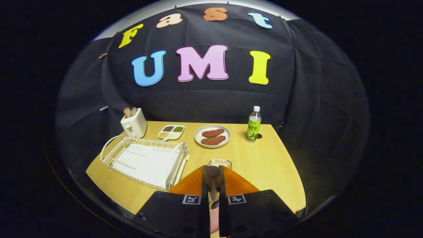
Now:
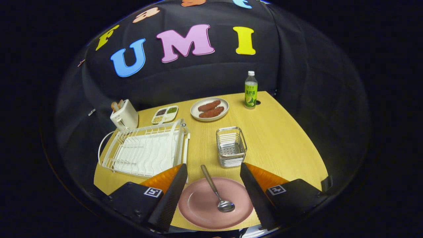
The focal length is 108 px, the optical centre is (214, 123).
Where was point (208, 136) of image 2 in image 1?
[204, 161]
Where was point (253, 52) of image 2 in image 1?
[265, 82]
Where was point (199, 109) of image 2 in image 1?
[203, 134]
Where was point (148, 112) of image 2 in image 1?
[156, 124]
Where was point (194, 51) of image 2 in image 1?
[209, 75]
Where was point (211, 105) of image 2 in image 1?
[214, 133]
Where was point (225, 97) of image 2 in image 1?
[230, 126]
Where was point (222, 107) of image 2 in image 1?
[224, 137]
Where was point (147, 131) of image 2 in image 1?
[152, 144]
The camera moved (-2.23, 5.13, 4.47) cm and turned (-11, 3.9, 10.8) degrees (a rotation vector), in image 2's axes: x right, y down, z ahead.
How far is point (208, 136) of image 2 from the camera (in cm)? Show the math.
Same point in image 1: (204, 161)
Lens distortion: too large to triangulate
Estimated depth: about 42.0 cm
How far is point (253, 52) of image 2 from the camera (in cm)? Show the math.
Same point in image 1: (265, 82)
Lens distortion: too large to triangulate
Estimated depth: about 56.4 cm
